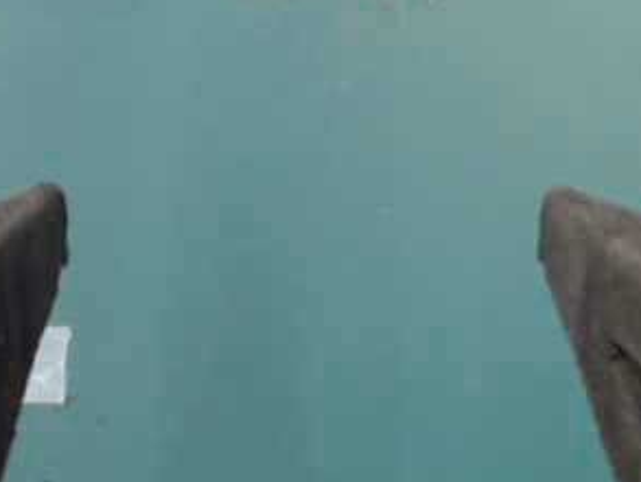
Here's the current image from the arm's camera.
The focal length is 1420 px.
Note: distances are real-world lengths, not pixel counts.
Operator: How far would I have to move to get from the spot at pixel 106,75 to the spot at pixel 307,193 in a straight line?
Robot: 5.9 centimeters.
Operator: How far would I have to move to get from the spot at pixel 386,93 to the spot at pixel 44,445 in a straight line?
Robot: 12.0 centimeters.
Operator: How far would I have to move to get from the spot at pixel 467,97 to the spot at pixel 176,182 in a straight line?
Robot: 7.5 centimeters.
